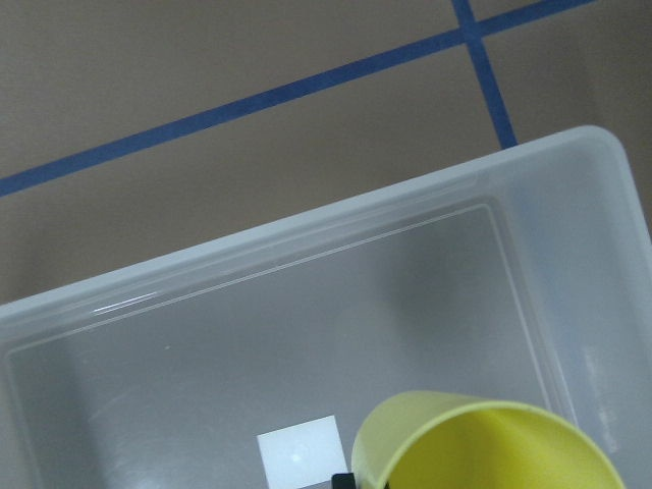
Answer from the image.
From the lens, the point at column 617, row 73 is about 28.4 centimeters away.
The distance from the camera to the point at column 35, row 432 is 26.8 centimeters.
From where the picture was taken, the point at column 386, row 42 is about 28.2 centimeters away.
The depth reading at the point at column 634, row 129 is 28.3 centimeters.
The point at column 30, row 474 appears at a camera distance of 26.7 centimeters.
